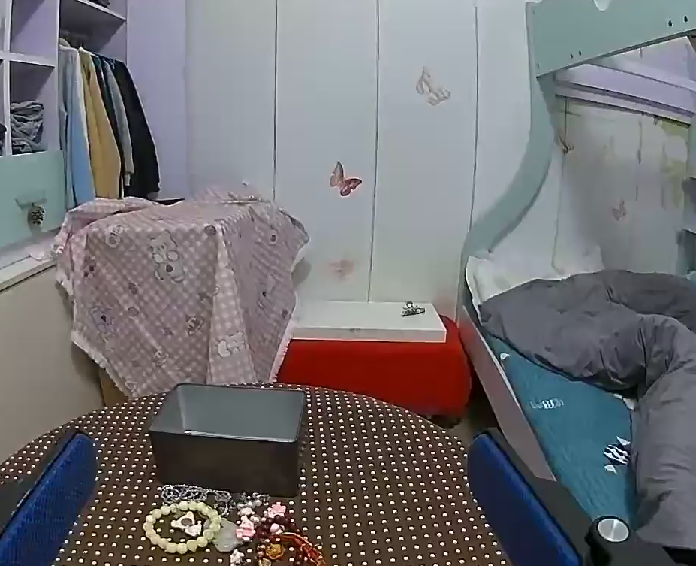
The Euclidean distance from the surface at (522, 349) to the surface at (388, 34) measures 1.2 m.
Between the surface at (388, 34) and the surface at (522, 349), the one lying at greater depth is the surface at (388, 34).
The segment joining the surface at (195, 189) and the surface at (555, 333) has a length of 1.4 m.
In this photo, of the surface at (659, 278) and the surface at (195, 189), the one closer to the camera is the surface at (659, 278).
The surface at (555, 333) appears at a camera distance of 1.3 m.
The scene depth at the surface at (169, 174) is 1.7 m.
A straight line from the surface at (659, 278) to the surface at (166, 46) would be 2.1 m long.
The camera sees the surface at (166, 46) at a depth of 1.5 m.
